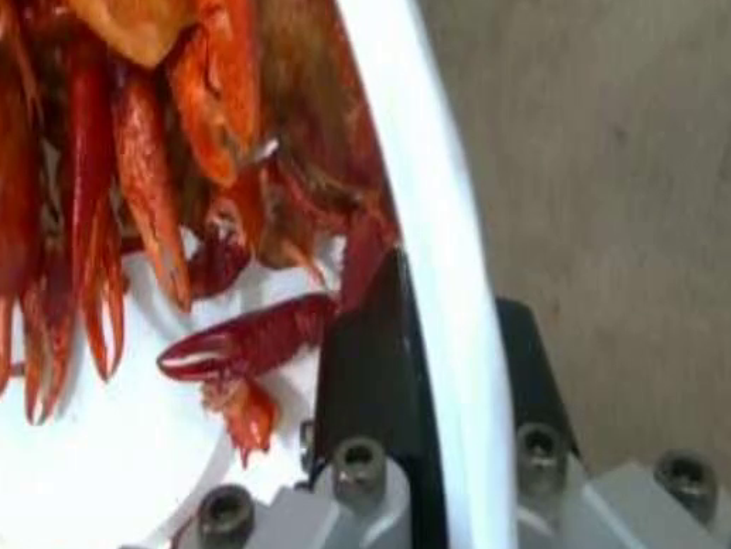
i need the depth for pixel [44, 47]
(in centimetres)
around 14.6 cm

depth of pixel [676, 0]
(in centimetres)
around 70.9 cm

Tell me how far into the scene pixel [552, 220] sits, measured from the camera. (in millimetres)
around 781 mm

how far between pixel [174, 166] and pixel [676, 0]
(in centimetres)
around 69.2 cm

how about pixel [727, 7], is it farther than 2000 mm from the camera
no

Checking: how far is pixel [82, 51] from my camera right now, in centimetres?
around 14.6 cm

